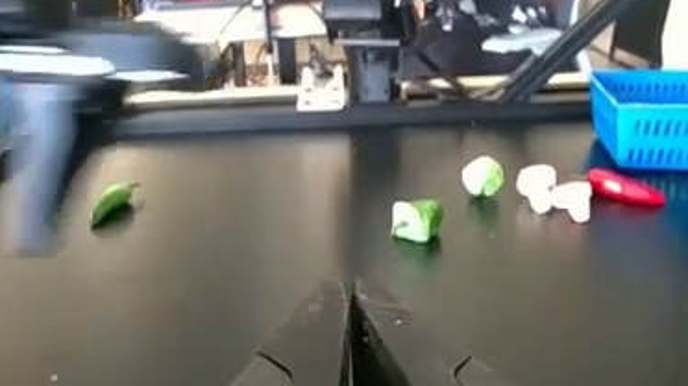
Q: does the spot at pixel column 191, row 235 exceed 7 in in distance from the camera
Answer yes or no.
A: Yes.
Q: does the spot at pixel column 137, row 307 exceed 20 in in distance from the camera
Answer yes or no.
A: No.
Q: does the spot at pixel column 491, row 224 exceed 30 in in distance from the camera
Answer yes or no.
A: No.
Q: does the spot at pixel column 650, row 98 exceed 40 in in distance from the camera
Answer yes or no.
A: No.
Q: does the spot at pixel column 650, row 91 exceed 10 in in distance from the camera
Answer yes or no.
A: Yes.
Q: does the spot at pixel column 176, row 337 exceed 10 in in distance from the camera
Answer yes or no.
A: Yes.
